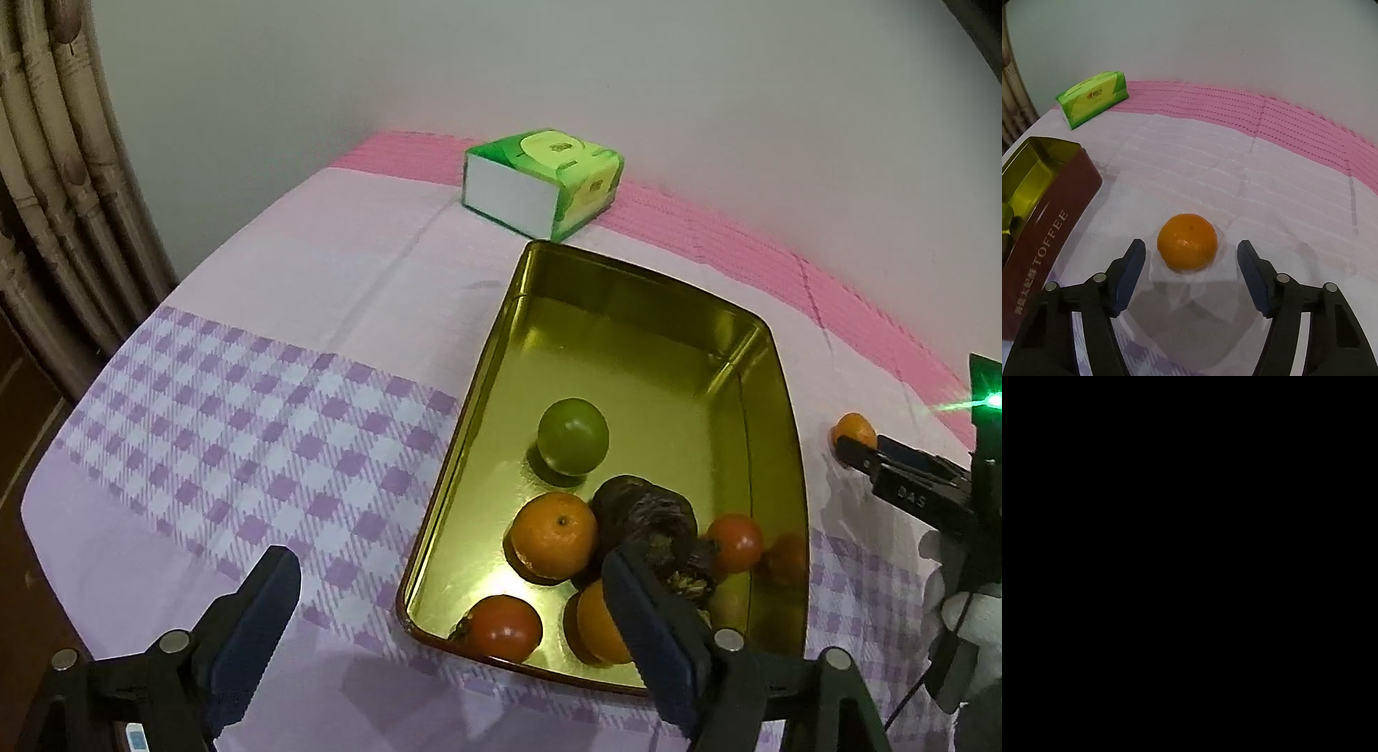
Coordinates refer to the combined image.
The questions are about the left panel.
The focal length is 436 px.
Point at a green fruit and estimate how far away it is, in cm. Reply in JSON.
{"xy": [572, 436], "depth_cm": 19.6}
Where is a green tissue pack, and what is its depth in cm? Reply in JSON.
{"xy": [542, 181], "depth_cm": 29.0}
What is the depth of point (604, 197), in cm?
35.4
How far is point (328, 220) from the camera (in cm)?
34.0
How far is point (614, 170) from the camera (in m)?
0.335
